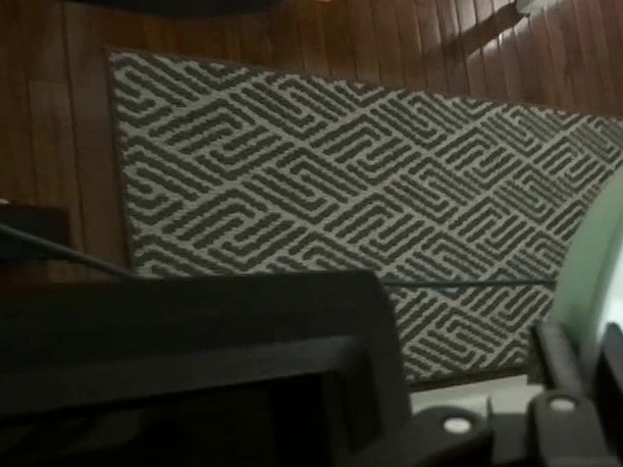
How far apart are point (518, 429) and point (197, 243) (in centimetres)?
116.0

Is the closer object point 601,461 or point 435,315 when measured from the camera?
point 601,461

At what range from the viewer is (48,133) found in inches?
47.64

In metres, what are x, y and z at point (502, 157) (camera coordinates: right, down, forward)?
(0.416, -0.168, 1.610)

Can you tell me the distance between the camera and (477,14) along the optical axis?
169.7 cm

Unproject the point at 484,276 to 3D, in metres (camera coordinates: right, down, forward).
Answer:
(0.355, 0.088, 1.506)

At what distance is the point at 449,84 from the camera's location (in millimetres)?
1605

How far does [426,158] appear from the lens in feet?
4.99

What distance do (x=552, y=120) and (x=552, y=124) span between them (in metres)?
0.01

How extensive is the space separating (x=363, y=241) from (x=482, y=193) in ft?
1.06

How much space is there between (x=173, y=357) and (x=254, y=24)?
4.165 feet

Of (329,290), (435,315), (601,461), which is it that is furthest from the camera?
(435,315)

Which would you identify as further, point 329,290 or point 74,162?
point 74,162

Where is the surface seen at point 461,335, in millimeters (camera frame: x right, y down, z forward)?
(294, 202, 1443)

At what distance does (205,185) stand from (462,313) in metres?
0.55

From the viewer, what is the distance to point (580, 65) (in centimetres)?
182.1

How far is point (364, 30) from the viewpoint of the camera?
1538 millimetres

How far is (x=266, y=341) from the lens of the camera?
24.0cm

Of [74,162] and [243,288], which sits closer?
[243,288]

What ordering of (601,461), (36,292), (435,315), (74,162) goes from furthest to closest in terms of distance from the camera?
(435,315) > (74,162) > (36,292) > (601,461)

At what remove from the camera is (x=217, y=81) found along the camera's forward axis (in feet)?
4.47

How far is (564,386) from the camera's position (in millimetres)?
130

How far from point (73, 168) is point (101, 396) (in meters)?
1.04
